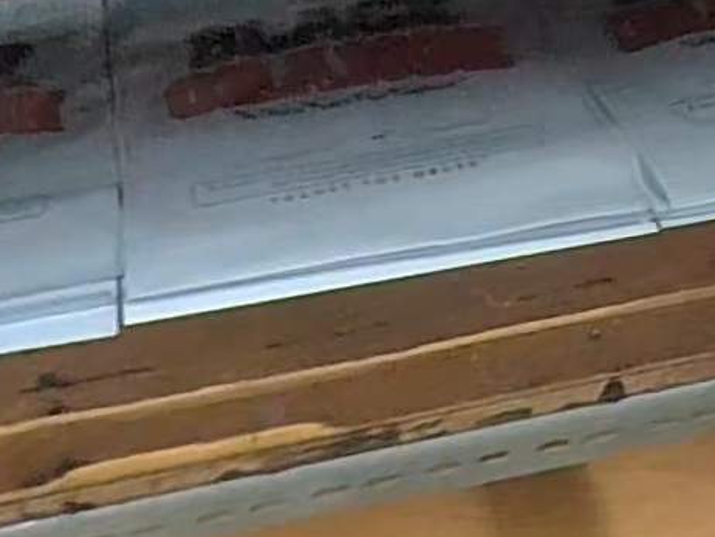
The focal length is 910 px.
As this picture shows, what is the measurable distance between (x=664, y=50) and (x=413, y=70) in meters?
0.15

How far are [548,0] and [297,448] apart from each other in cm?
35.0

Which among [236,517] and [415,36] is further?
[415,36]

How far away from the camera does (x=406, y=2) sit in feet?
1.90

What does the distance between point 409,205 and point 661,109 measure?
16.1cm

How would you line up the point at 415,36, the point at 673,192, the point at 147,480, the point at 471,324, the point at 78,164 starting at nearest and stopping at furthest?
1. the point at 147,480
2. the point at 471,324
3. the point at 673,192
4. the point at 78,164
5. the point at 415,36

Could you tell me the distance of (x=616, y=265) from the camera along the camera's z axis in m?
0.42

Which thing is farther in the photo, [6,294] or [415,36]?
[415,36]

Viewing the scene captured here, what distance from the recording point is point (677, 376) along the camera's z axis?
387 millimetres

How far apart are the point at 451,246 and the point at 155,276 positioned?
139 mm

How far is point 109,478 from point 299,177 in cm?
18.2

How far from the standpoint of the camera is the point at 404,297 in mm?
411

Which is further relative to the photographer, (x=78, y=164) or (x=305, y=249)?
(x=78, y=164)

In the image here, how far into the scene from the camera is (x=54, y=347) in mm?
405

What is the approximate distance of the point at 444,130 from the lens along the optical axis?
0.49 m

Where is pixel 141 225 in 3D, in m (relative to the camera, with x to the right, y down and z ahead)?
(-0.105, -0.021, 0.447)

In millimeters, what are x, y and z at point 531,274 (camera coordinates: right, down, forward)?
(81, 3, 419)

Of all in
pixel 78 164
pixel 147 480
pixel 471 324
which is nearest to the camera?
pixel 147 480

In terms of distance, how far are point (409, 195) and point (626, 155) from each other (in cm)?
11.6

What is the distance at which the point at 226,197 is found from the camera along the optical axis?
46.2cm

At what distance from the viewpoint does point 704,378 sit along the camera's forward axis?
38.7 centimetres

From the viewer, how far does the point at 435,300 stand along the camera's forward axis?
0.41 metres

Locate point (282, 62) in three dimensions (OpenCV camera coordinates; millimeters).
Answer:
(-44, -121, 543)
